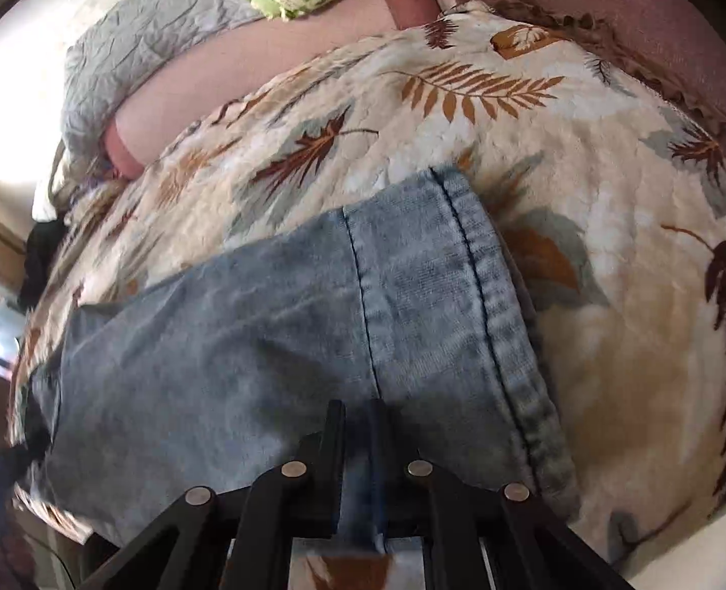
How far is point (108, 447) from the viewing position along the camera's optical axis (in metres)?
0.146

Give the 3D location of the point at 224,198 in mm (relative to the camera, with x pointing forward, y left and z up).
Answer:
(271, 132, 96)

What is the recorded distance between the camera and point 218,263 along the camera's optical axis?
0.185 m

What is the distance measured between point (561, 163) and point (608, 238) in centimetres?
6.3

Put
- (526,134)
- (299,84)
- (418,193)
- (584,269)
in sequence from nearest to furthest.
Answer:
(584,269) → (418,193) → (526,134) → (299,84)

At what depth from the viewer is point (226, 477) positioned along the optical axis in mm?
120

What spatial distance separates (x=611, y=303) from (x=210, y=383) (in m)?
0.197

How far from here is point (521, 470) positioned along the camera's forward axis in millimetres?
81

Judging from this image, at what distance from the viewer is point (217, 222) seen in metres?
0.253

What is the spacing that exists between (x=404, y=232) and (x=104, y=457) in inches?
9.80

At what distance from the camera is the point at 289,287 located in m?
0.156

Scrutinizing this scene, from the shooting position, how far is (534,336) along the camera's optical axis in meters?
0.106

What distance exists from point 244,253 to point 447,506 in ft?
0.556

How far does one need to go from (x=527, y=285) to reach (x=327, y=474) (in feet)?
0.358

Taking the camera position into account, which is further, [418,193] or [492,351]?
[418,193]

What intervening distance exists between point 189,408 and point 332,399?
0.092 meters

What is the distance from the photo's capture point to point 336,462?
79 mm

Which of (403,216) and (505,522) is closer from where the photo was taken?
(505,522)

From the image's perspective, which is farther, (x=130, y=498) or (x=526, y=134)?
(x=526, y=134)

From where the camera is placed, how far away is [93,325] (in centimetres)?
22.2

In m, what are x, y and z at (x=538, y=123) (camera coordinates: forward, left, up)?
(0.177, -0.127, 0.129)

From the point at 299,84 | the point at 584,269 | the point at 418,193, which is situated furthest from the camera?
the point at 299,84

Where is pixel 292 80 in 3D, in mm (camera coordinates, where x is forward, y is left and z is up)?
(385, 102, 332)
